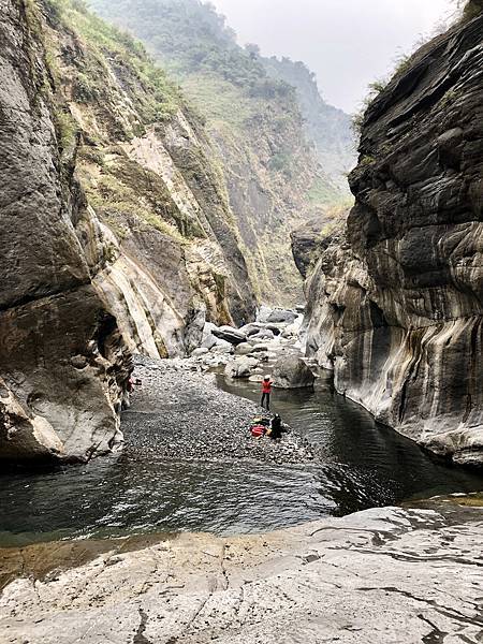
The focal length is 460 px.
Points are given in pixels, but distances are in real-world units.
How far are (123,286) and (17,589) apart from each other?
23.7m

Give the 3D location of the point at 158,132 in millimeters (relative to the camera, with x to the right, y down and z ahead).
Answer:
(-9825, -22375, 54188)

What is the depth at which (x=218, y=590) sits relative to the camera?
5.67 m

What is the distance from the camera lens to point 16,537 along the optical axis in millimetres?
8297

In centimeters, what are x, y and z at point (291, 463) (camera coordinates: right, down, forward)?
(142, 402, 1307)

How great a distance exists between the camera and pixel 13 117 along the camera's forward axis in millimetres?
12172

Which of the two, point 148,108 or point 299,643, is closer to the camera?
point 299,643

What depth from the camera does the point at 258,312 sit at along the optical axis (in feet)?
225

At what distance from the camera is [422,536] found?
7289 mm

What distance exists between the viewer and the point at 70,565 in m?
6.96

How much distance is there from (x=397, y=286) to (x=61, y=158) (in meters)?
14.0

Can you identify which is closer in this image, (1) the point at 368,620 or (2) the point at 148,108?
(1) the point at 368,620

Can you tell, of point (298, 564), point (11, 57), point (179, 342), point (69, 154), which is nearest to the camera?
point (298, 564)

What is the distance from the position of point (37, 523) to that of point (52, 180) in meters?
9.33

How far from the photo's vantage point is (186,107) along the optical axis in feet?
224

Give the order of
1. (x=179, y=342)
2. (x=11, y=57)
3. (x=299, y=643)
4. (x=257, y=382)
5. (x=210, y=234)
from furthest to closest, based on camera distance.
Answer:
(x=210, y=234), (x=179, y=342), (x=257, y=382), (x=11, y=57), (x=299, y=643)

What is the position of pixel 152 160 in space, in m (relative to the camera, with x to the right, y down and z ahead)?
(-9.63, -17.56, 49.88)

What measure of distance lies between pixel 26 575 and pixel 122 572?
142 cm

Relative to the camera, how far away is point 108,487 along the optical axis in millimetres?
10641

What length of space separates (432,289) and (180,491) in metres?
11.1

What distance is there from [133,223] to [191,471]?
27.9 m

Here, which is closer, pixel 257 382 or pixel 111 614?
pixel 111 614

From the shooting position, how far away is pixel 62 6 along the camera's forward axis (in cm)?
5209
